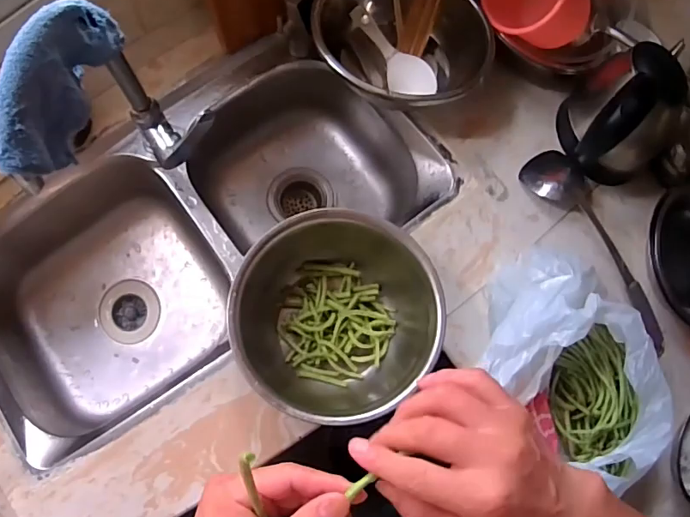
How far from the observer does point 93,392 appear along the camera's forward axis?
29.88 inches

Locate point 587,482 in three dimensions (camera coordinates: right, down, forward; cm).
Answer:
(15.8, 13.5, 28.5)

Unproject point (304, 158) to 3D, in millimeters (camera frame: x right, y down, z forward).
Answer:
(-64, -164, 854)

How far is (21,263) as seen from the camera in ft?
2.401

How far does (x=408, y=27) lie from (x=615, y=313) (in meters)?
0.459

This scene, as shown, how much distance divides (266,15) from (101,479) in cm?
65.1

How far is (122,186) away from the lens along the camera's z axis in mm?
766

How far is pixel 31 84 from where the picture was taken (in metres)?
0.344

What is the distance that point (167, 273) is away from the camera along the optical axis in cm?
81.5

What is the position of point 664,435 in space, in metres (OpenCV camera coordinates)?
(0.348, 0.177, 0.462)

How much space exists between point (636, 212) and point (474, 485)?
0.561 m

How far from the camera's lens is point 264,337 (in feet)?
1.958

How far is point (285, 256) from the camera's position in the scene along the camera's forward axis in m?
0.648

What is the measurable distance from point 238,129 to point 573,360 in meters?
0.605

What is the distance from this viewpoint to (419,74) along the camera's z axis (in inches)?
26.09

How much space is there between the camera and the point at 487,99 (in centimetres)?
70.7

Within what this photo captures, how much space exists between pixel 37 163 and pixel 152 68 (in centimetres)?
41.0
